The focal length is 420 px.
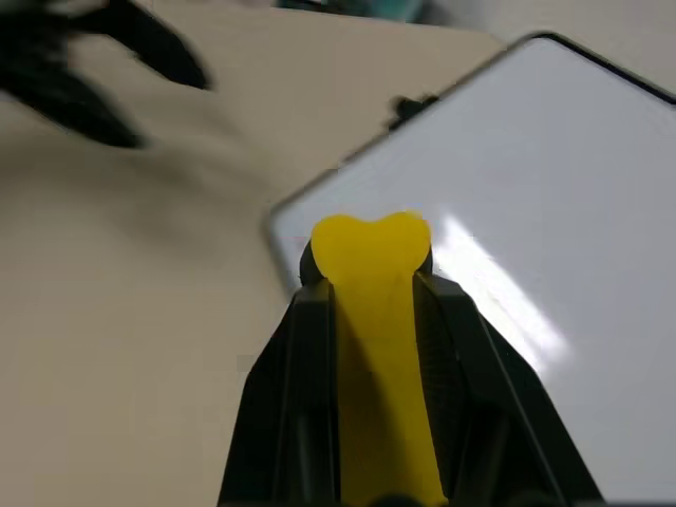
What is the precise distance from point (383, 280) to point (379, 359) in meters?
0.019

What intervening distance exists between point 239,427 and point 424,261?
62 mm

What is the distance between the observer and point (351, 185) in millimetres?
225

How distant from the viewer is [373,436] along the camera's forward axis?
3.50 inches

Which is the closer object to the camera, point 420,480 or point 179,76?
point 420,480

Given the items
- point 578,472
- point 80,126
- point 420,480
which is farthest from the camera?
point 80,126

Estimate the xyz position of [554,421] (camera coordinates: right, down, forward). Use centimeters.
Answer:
(3.3, 2.5, 6.1)

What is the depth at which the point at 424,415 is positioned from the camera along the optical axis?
8.9 centimetres

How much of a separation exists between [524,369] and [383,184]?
0.160 m

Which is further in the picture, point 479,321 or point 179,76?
point 179,76

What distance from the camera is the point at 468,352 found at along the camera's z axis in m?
0.068

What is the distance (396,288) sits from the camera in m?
0.100

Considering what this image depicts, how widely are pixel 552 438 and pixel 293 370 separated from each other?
0.039 meters

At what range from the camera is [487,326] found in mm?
77

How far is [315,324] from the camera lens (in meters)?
0.077

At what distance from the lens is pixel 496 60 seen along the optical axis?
231mm

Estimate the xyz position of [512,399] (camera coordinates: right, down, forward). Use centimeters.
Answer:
(2.7, 2.2, 6.2)

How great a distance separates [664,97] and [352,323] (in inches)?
7.28

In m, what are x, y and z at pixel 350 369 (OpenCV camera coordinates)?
(0.004, 0.026, 0.093)

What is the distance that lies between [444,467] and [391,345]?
2.8cm

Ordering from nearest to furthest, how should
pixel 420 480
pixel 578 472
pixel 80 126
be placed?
pixel 578 472
pixel 420 480
pixel 80 126

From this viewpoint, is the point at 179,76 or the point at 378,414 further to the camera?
the point at 179,76

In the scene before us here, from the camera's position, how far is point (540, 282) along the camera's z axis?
0.530ft
